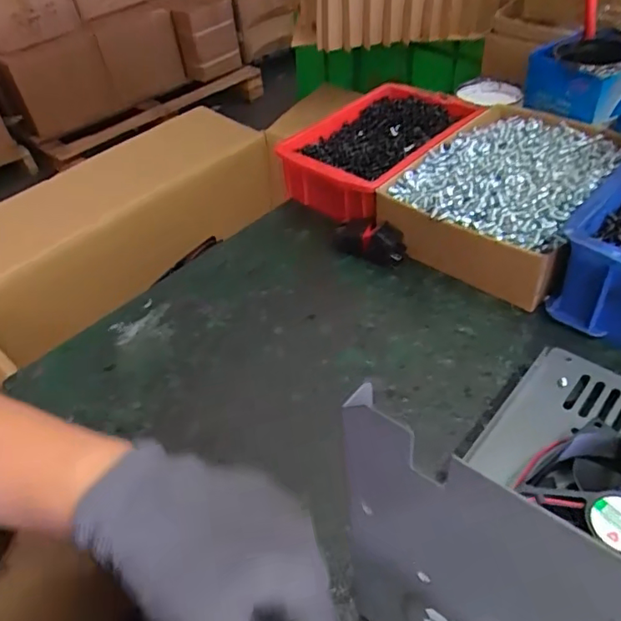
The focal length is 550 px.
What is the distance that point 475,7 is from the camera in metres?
0.815

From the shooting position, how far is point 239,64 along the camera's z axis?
2.602 metres

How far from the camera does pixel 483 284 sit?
1.513ft

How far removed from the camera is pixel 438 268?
0.483 m

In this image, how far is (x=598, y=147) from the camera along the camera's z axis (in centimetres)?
51.3

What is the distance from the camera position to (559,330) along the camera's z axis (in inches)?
16.97

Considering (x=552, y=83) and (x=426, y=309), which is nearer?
(x=426, y=309)

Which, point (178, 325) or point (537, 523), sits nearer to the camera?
point (537, 523)

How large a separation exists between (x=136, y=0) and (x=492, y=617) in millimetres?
2760

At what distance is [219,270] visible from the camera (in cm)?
52.5

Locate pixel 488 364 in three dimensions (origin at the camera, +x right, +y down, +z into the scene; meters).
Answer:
(0.132, 0.040, 0.409)

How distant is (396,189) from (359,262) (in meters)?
0.072

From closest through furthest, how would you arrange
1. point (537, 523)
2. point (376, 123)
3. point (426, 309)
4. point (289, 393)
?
1. point (537, 523)
2. point (289, 393)
3. point (426, 309)
4. point (376, 123)

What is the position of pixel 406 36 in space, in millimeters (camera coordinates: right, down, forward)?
(144, -409, 827)

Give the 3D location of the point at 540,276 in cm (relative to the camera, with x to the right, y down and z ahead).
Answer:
(17.6, -2.6, 42.4)

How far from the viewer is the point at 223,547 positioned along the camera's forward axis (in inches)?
9.04

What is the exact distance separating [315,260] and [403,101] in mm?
228

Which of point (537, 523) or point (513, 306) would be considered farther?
point (513, 306)

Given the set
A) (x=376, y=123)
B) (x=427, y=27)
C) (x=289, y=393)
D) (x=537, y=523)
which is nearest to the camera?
(x=537, y=523)

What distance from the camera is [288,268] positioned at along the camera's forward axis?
1.689 ft

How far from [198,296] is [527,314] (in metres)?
0.281

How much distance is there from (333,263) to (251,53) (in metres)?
2.469

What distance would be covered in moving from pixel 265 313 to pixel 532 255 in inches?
8.51
